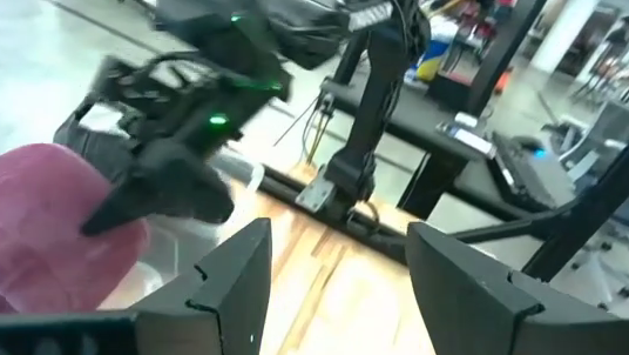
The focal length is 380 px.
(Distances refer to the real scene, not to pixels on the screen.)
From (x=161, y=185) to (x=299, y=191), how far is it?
1.905ft

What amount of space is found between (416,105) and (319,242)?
0.605 m

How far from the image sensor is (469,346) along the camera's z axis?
0.251 ft

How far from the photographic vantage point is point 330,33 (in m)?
0.382

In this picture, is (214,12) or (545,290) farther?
(214,12)

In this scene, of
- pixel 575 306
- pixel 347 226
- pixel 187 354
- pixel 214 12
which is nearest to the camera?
pixel 187 354

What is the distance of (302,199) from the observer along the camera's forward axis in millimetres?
790

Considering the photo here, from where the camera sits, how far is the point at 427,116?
111.5cm

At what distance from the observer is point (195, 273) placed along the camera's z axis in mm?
70

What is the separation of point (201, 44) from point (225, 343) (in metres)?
0.267

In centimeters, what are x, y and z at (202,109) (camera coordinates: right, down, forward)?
(-8.9, -5.3, 29.8)

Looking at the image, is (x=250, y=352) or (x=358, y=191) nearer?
(x=250, y=352)

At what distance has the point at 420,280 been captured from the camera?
98mm

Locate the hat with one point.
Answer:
(13,233)

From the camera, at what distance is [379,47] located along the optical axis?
1.771ft

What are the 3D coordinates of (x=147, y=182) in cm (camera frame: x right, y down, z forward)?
(-12.3, 0.4, 27.8)

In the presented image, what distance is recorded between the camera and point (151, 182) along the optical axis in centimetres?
27.8

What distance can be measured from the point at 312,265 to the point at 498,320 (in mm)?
682
